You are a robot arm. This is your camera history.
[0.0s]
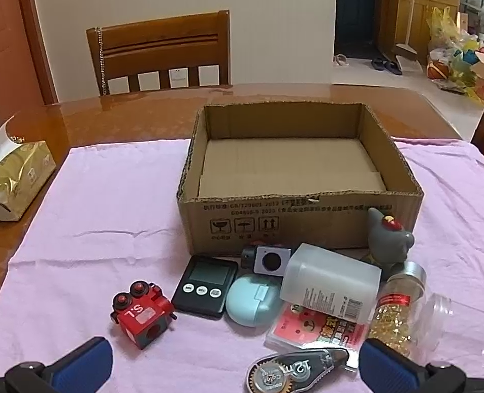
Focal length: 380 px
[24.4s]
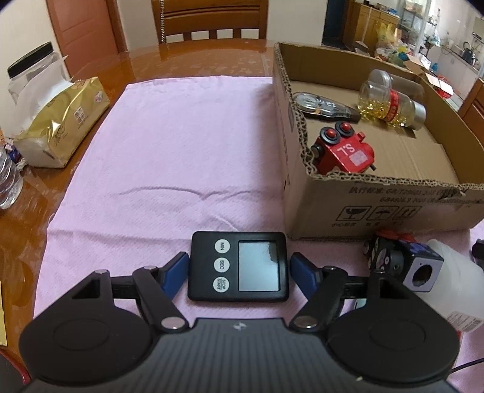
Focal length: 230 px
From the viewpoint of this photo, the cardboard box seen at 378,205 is 12 cm away.
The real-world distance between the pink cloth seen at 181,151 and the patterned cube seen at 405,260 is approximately 22 cm.
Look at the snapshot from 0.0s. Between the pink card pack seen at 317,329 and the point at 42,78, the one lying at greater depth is the point at 42,78.
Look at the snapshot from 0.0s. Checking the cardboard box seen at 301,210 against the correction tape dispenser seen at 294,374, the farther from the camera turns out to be the cardboard box.
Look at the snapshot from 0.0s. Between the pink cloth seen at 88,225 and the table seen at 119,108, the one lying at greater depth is the table.
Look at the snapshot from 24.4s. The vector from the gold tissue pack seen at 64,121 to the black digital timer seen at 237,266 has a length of 26 cm.
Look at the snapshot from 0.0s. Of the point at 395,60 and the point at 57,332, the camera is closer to the point at 57,332.
